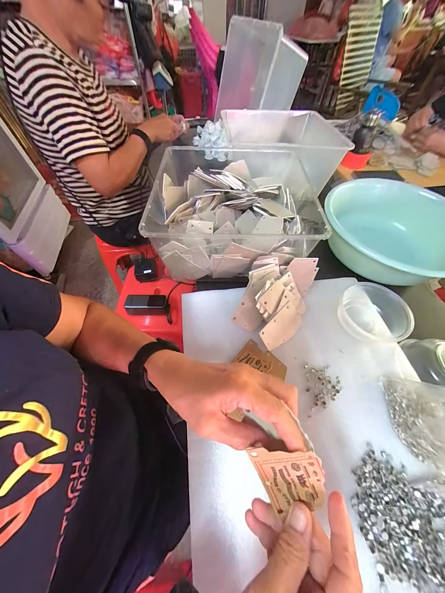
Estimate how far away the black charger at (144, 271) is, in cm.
76.9
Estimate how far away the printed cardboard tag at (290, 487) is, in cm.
17.6
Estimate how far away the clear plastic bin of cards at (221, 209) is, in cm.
44.1
